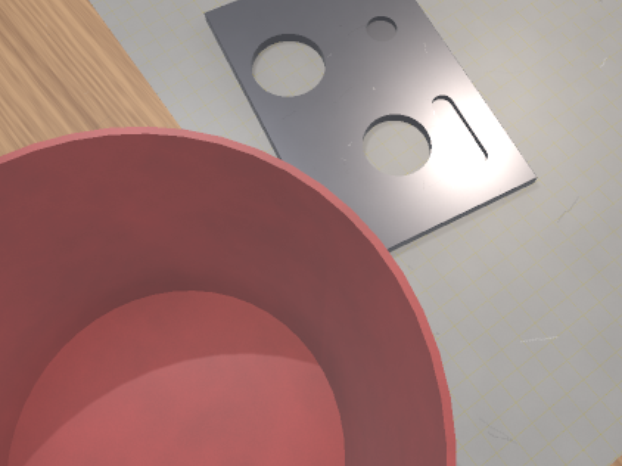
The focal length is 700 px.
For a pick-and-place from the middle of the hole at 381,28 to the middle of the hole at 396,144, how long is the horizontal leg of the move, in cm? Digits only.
8.5
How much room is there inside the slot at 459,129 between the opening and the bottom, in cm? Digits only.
0.5
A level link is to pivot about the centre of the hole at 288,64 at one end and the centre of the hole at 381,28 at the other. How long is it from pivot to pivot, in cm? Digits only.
6.7
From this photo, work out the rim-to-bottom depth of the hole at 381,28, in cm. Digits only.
0.5
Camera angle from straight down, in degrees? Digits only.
19
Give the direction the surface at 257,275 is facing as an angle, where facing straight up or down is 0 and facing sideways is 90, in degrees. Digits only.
78
